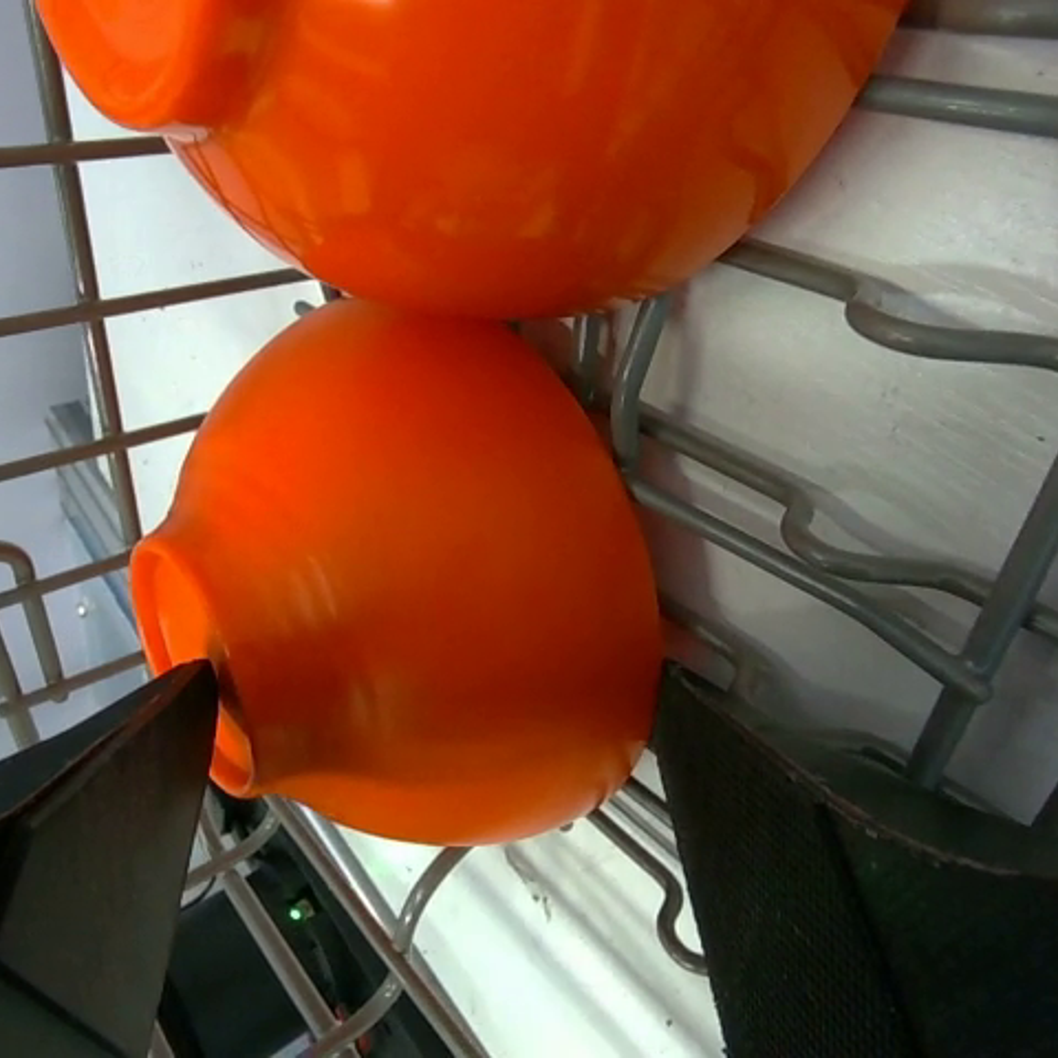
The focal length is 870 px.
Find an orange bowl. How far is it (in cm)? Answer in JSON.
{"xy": [397, 549], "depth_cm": 11.6}
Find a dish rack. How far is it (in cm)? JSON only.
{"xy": [832, 574], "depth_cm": 11.4}
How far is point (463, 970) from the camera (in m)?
0.270
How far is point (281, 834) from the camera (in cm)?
34.5
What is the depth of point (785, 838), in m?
0.089
